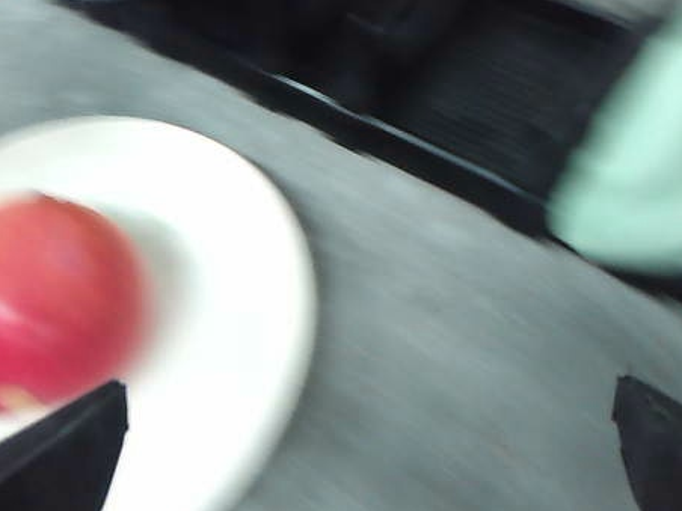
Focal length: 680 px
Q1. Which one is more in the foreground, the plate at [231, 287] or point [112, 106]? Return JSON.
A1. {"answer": "plate at [231, 287]"}

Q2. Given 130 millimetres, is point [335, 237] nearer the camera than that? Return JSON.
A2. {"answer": false}

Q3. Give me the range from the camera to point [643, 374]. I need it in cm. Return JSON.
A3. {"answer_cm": 24.7}

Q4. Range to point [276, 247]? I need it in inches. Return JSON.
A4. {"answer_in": 10.7}

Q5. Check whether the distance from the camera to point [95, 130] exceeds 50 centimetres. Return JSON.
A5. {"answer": false}

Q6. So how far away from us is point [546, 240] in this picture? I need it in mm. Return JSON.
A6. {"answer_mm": 276}

